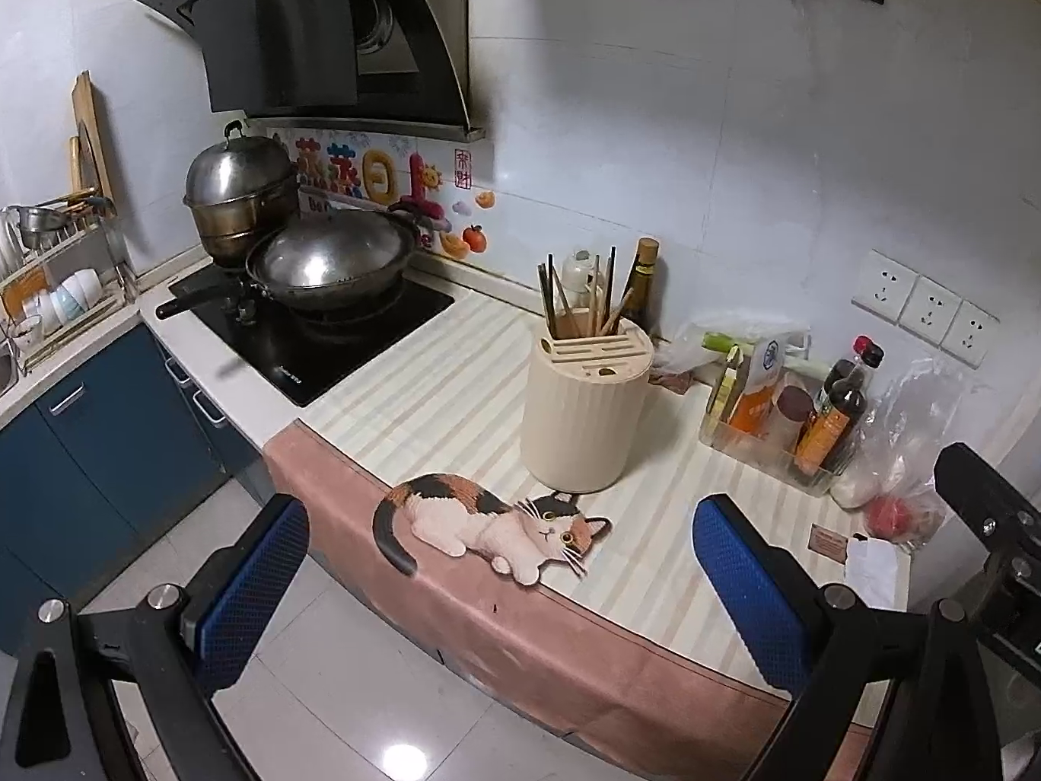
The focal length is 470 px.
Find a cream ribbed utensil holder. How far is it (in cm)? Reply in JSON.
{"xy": [584, 411], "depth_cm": 50.3}
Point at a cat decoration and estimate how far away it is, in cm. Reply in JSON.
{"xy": [495, 525], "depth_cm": 56.0}
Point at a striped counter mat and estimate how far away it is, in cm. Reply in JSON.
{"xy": [434, 392], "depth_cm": 74.6}
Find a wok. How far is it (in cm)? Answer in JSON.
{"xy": [335, 259], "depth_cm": 77.5}
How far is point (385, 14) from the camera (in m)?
0.577
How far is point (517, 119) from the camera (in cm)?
72.3
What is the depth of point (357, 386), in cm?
75.2
